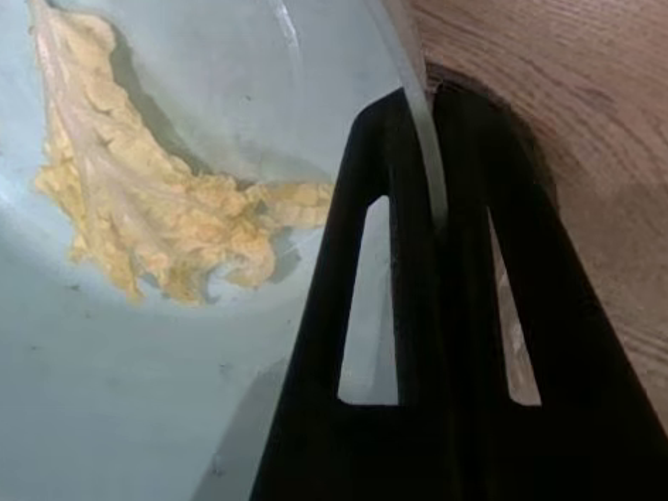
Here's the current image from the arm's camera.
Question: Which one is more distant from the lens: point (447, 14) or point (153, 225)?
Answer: Point (447, 14), I'd say.

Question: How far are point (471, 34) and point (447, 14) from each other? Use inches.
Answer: The distance is about 0.9in.

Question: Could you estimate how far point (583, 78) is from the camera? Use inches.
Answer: It's roughly 25.2in from the lens.

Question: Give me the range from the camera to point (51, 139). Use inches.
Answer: Approximately 6.5in.

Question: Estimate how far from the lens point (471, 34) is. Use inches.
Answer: Roughly 26.0in from the viewpoint.

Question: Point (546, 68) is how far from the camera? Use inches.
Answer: 25.5in from the camera.

